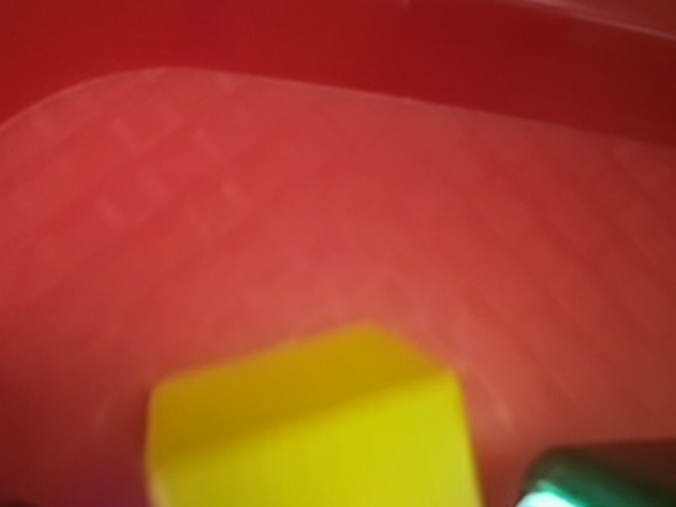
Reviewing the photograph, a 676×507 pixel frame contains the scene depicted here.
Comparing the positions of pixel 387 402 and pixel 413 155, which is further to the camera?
pixel 413 155

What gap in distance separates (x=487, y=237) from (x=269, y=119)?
3.8cm

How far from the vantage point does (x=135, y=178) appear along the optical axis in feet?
0.285

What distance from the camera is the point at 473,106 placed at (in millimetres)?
99

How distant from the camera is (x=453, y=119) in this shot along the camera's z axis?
0.099 metres

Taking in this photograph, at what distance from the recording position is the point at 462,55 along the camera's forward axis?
93mm

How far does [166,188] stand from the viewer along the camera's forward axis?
8.7 centimetres

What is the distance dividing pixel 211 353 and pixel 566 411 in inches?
2.09

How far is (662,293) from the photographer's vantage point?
0.318 ft

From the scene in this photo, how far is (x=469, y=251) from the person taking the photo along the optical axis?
3.66 inches

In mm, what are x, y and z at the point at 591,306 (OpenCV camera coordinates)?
(39, 8, 94)

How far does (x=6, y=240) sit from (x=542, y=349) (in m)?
0.080

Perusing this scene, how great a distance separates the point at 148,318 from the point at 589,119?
0.076 meters

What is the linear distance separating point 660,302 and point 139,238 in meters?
0.081

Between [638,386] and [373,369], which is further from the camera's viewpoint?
[638,386]

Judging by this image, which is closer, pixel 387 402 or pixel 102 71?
pixel 387 402

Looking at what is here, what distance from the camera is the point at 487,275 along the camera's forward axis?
9.2cm

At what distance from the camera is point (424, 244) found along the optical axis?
9.2 cm

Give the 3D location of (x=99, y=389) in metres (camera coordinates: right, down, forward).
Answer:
(-0.032, 0.018, 0.078)

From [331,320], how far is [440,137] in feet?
0.113

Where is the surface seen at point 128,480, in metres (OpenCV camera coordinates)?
(-0.028, 0.030, 0.076)
